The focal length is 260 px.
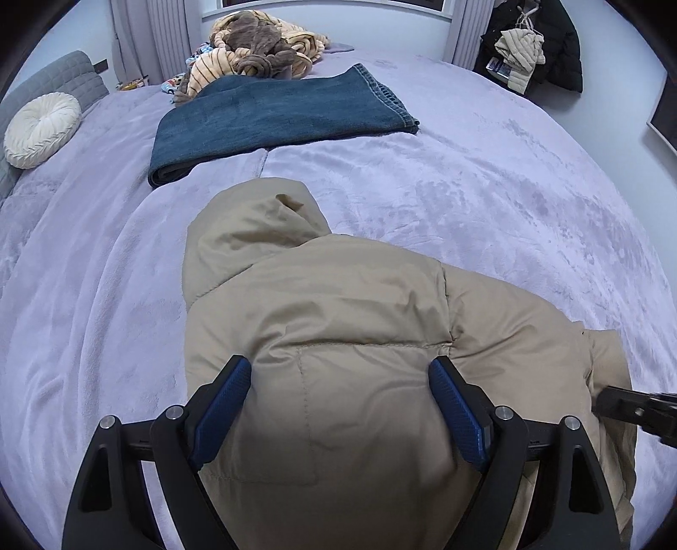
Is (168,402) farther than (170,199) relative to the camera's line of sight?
No

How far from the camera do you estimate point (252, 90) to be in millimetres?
346

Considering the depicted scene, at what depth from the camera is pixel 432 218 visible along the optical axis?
256 millimetres

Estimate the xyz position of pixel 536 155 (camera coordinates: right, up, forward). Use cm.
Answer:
(44.0, 29.7, 40.5)

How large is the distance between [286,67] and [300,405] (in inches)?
24.16

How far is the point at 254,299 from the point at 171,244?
0.176 metres

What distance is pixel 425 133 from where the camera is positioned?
14.54 inches

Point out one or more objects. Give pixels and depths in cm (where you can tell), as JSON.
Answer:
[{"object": "tan puffer jacket", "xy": [339, 339], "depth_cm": 10.6}, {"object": "bed", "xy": [508, 191], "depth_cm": 28.8}, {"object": "round white cushion", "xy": [40, 127]}]

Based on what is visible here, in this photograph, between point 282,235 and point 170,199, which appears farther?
point 170,199

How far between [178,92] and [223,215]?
54.1 cm

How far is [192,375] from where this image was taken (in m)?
0.108

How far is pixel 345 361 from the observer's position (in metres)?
0.101

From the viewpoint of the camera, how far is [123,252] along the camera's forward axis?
20.5cm

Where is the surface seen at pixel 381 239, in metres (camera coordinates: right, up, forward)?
(0.039, 0.046, 0.243)

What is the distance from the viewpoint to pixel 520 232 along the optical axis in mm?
248

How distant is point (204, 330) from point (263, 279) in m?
0.040

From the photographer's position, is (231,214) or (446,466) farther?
(231,214)

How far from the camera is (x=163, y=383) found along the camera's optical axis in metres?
0.156
